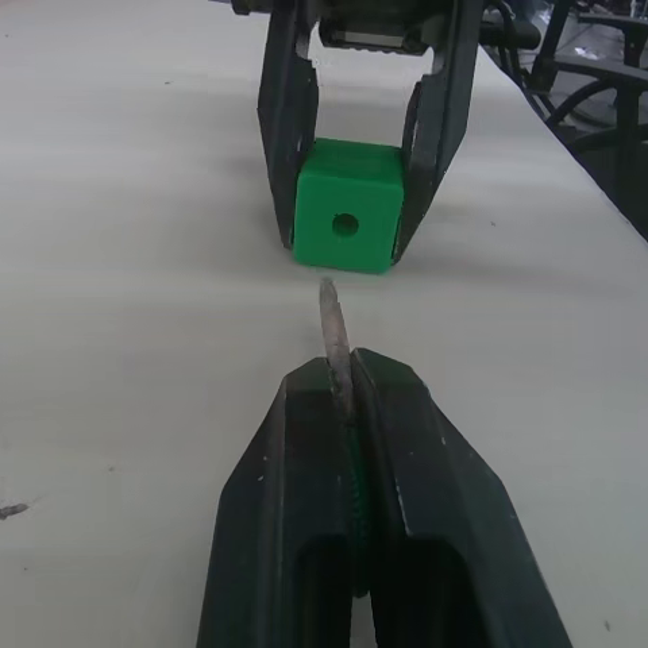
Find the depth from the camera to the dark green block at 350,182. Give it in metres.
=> About 0.143 m.
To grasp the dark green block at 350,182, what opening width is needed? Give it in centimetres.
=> 2.9 cm or so.
